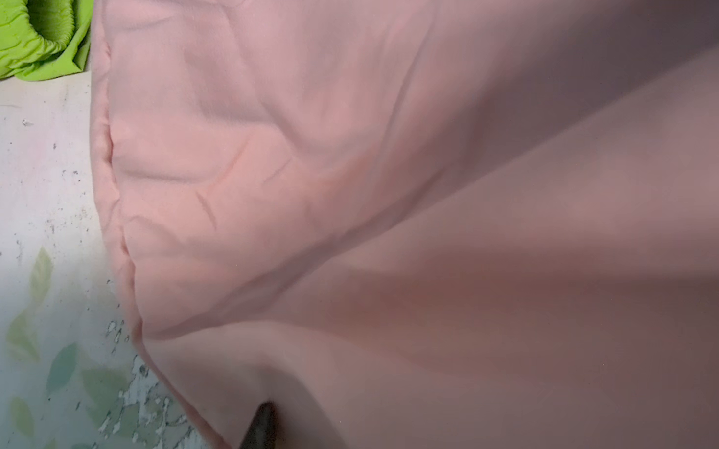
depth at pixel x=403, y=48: 4.5 inches
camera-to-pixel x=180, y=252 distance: 4.6 inches
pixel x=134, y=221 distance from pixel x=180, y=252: 0.9 inches
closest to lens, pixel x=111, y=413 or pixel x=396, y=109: pixel x=396, y=109
